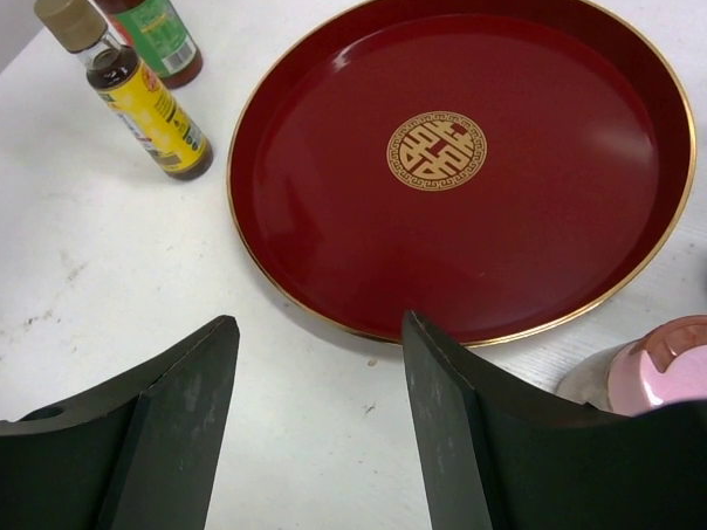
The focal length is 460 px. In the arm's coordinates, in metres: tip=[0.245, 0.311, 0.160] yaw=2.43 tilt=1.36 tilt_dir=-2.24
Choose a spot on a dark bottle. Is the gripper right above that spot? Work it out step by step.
Dark bottle: pixel (136, 5)
Going straight down, the gripper lands at: (383, 404)
Error right in the image ~ -0.163 m
Error up in the image ~ 0.298 m
Image right, in the arm's axes = (cos(yaw), sin(yaw)) = (cos(2.43), sin(2.43)) = (-0.757, 0.653)
Image up, in the arm's axes = (-sin(yaw), cos(yaw)) = (-0.653, -0.757)
Move = error right * image right + error up * image up = -0.163 * (-0.757, 0.653) + 0.298 * (-0.653, -0.757) = (-0.071, -0.332) m
Goal = tip + move = (0.245, 0.311) + (-0.071, -0.332) = (0.174, -0.021) m
Distance to move = sqrt((-0.071)**2 + (-0.332)**2) = 0.340 m
Lined up (within 0.02 m)? 0.340 >= 0.02, so no
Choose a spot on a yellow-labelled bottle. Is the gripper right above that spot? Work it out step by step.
Yellow-labelled bottle: pixel (130, 89)
Going straight down, the gripper lands at: (383, 404)
Error right in the image ~ -0.137 m
Error up in the image ~ 0.186 m
Image right, in the arm's axes = (cos(yaw), sin(yaw)) = (cos(2.43), sin(2.43)) = (-0.757, 0.653)
Image up, in the arm's axes = (-sin(yaw), cos(yaw)) = (-0.653, -0.757)
Move = error right * image right + error up * image up = -0.137 * (-0.757, 0.653) + 0.186 * (-0.653, -0.757) = (-0.018, -0.230) m
Goal = tip + move = (0.245, 0.311) + (-0.018, -0.230) = (0.227, 0.081) m
Distance to move = sqrt((-0.018)**2 + (-0.230)**2) = 0.231 m
Lined up (within 0.02 m)? 0.231 >= 0.02, so no
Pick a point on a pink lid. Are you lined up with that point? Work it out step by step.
Pink lid: pixel (661, 370)
Going straight down, the gripper lands at: (383, 404)
Error right in the image ~ 0.108 m
Error up in the image ~ -0.015 m (measured in the arm's xy plane; from this camera angle, the point appears above the landing spot)
Image right, in the arm's axes = (cos(yaw), sin(yaw)) = (cos(2.43), sin(2.43)) = (-0.757, 0.653)
Image up, in the arm's axes = (-sin(yaw), cos(yaw)) = (-0.653, -0.757)
Move = error right * image right + error up * image up = 0.108 * (-0.757, 0.653) + (-0.015) * (-0.653, -0.757) = (-0.072, 0.082) m
Goal = tip + move = (0.245, 0.311) + (-0.072, 0.082) = (0.173, 0.393) m
Distance to move = sqrt((-0.072)**2 + 0.082**2) = 0.109 m
Lined up (within 0.02 m)? 0.109 >= 0.02, so no
